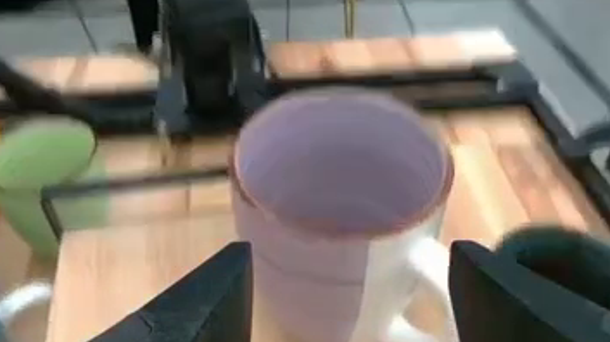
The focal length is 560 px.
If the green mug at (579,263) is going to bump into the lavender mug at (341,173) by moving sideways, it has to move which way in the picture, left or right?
Left.
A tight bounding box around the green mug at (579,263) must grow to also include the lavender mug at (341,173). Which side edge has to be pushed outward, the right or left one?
Left.
